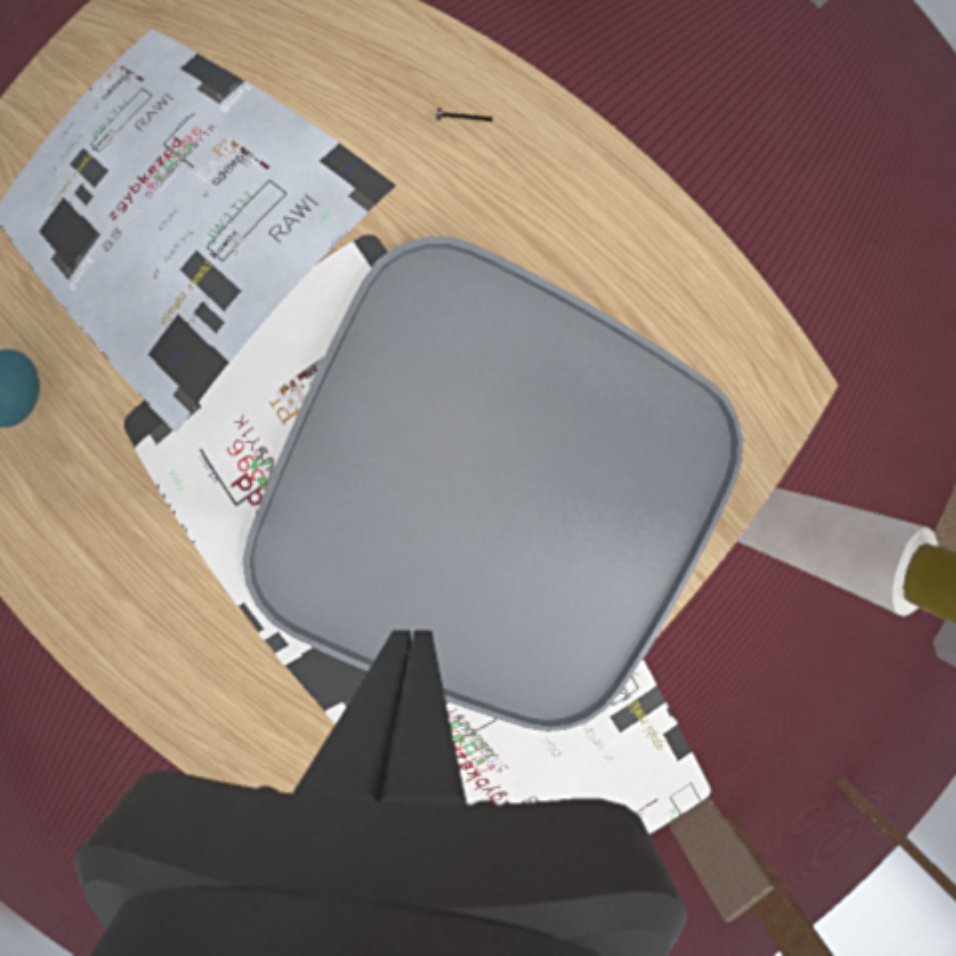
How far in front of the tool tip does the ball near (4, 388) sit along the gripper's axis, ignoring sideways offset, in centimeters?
6.7 centimeters.
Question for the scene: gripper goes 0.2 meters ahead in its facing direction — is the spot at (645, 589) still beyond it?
No.
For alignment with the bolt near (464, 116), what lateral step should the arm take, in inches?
1.0 inches to the right.
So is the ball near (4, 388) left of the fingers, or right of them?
Left.
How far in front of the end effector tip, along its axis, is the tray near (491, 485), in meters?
0.126 meters.
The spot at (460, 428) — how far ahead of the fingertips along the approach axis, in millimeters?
124 millimeters.
